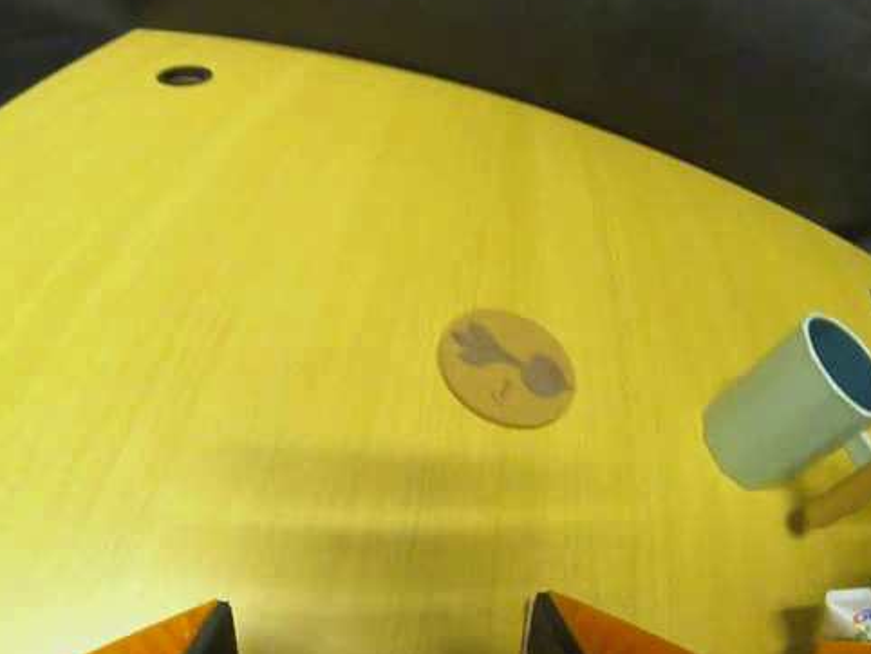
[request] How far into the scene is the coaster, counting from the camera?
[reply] Its depth is about 31.6 centimeters.
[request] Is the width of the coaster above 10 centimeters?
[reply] No
